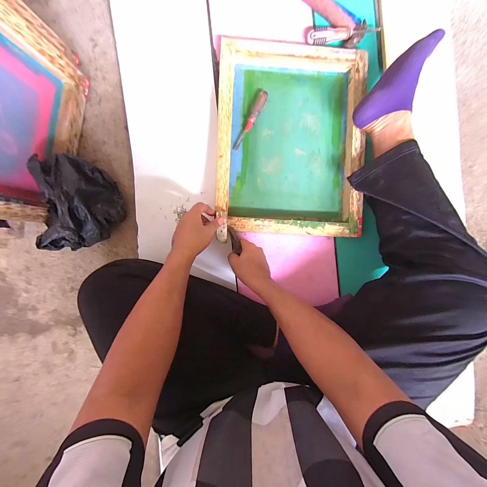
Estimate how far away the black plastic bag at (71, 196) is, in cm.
49.9
